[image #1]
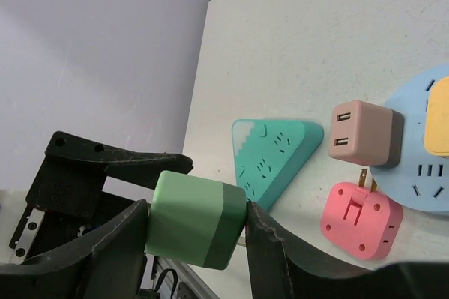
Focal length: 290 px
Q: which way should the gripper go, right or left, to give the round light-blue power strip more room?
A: left
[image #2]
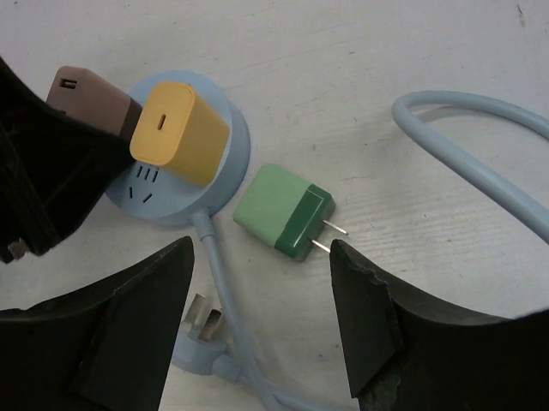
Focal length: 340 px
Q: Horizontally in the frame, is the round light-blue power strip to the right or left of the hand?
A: left
